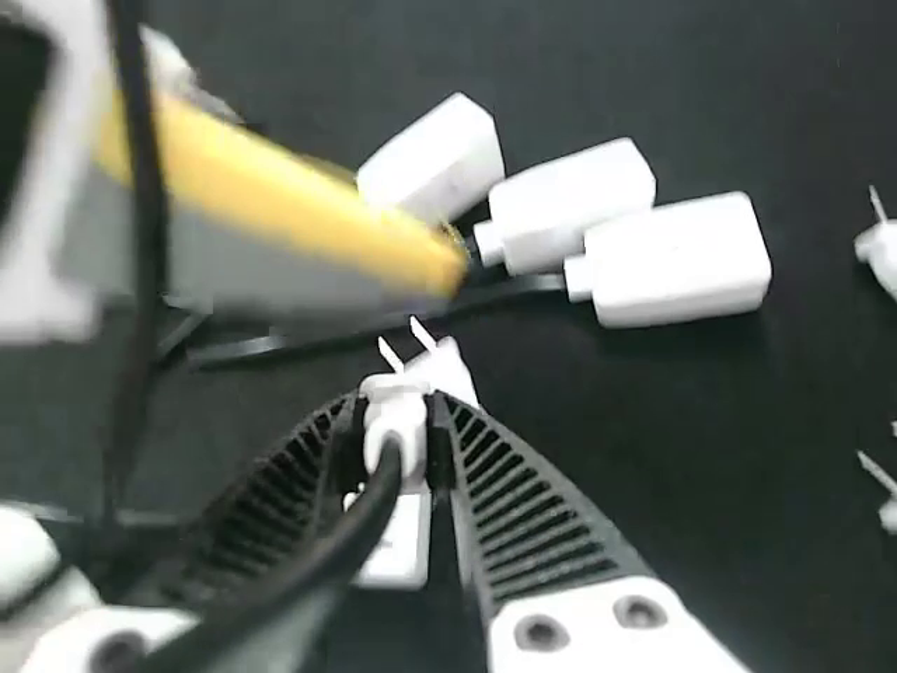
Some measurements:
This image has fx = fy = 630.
Input: Would the white plug at pixel column 543, row 209 make it through a 0.04 m-wide passage?
Output: yes
Input: The white plug at pixel column 543, row 209 — how long is it in metres? Round it. Tell me briefly.
Output: It measures roughly 0.06 m.
Input: What is the distance between the camera and the white plug at pixel column 543, row 209 in metres? Round it. Tell me briefly.
Output: About 0.20 m.
